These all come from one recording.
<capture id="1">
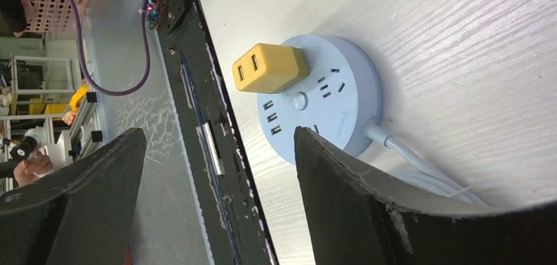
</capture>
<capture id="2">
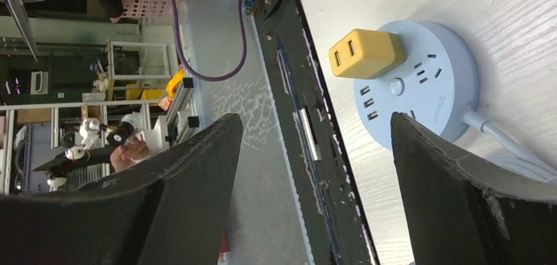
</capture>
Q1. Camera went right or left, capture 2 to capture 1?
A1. right

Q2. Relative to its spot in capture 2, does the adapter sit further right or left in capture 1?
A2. left

